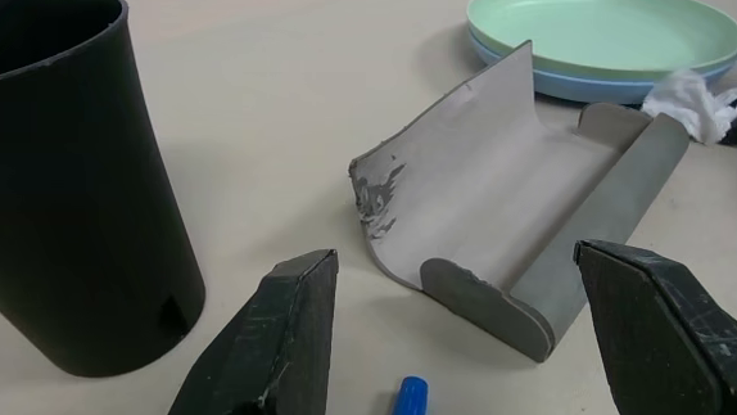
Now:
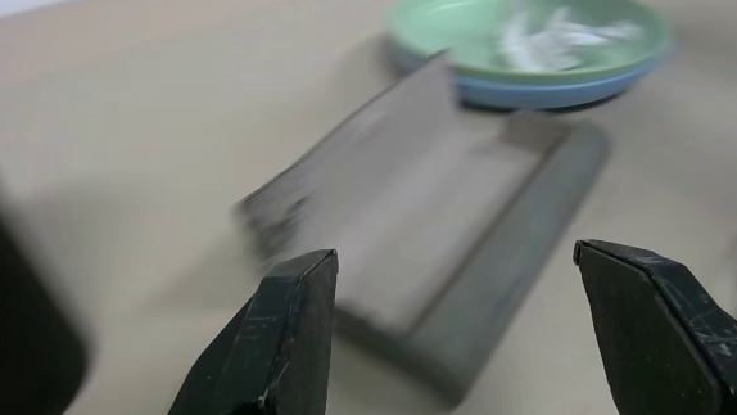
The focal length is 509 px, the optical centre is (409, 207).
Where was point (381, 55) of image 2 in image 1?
[459, 45]
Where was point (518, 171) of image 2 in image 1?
[594, 159]
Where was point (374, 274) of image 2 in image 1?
[461, 241]
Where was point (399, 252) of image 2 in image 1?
[484, 224]
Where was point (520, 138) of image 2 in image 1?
[597, 128]
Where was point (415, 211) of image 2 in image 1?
[497, 189]
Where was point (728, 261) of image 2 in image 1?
out of view
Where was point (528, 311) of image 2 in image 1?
hidden
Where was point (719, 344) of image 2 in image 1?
on the gripper
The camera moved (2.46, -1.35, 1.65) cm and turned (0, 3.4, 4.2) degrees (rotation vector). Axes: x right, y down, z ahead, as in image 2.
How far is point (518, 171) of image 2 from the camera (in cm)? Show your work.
Same point in image 1: (594, 159)
Lens distortion: small
Corrected for the turn = (594, 159) rotated by (0, -3.4, -4.2) degrees = (557, 148)
Shift in x = 557 − 518 = 39 px
Pixels from centre = 557 − 409 = 148 px
Depth = (focal length × move right − pixels from centre × move ahead) ÷ shift = (509 × 2.46 − 148 × 1.65) ÷ 39 = (1252.14 − 244.2) ÷ 39 = 1007.94 ÷ 39 = 25.8 cm
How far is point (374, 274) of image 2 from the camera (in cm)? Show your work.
Same point in image 1: (461, 241)
Lens distortion: small
Corrected for the turn = (461, 241) rotated by (0, -3.4, -4.2) degrees = (433, 238)
Shift in x = 433 − 374 = 59 px
Pixels from centre = 433 − 409 = 24 px
Depth = (focal length × move right − pixels from centre × move ahead) ÷ shift = (509 × 2.46 − 24 × 1.65) ÷ 59 = (1252.14 − 39.6) ÷ 59 = 1212.54 ÷ 59 = 20.6 cm
